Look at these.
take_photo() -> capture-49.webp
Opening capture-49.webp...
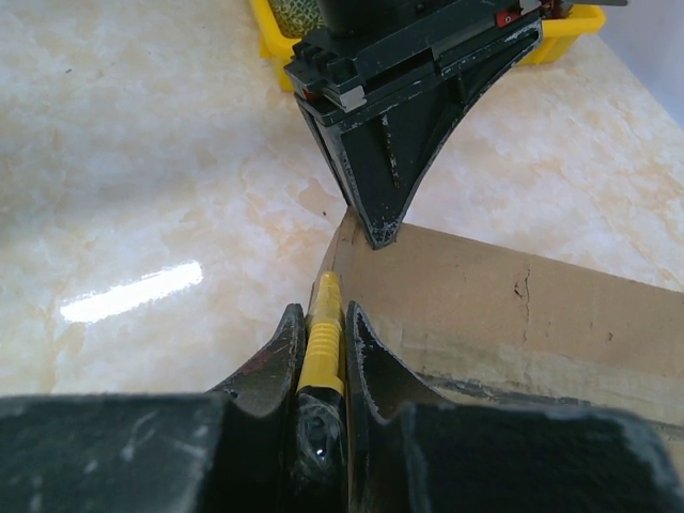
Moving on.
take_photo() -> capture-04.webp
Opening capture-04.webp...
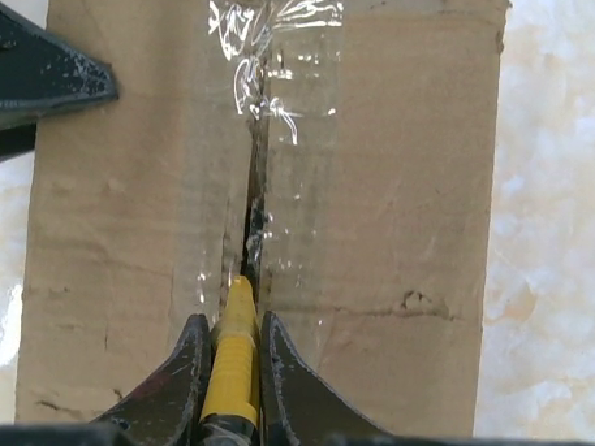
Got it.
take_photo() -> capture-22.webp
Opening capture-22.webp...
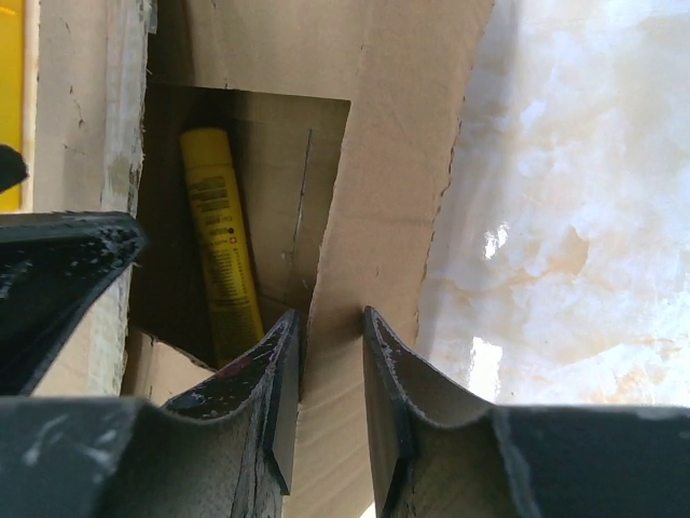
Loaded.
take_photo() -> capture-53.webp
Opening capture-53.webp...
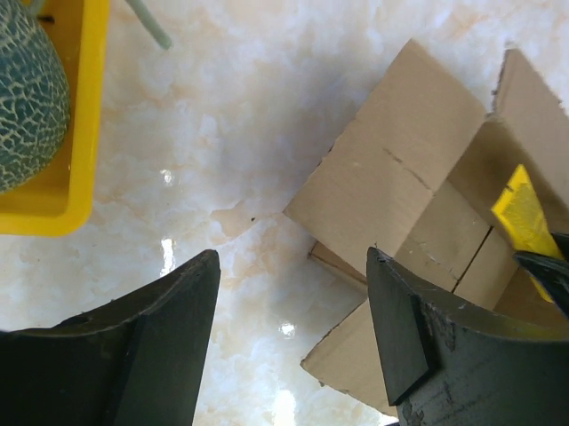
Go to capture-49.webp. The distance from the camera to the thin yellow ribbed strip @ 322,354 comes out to 9.9 cm.
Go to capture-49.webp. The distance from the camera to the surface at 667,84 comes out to 50.3 cm.
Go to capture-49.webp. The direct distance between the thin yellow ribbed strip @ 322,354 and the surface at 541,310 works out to 17.9 cm.
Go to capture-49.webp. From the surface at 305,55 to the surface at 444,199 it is 23.0 cm.
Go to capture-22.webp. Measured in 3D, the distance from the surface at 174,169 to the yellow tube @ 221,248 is 4.8 cm.
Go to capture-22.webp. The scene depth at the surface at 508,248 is 19.9 cm.
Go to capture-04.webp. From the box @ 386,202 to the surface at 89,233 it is 10.6 cm.
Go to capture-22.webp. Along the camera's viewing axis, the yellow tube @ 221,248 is 22.0 cm out.
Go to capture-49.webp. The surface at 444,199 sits 37.9 cm from the camera.
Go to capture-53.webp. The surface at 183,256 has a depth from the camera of 28.4 cm.
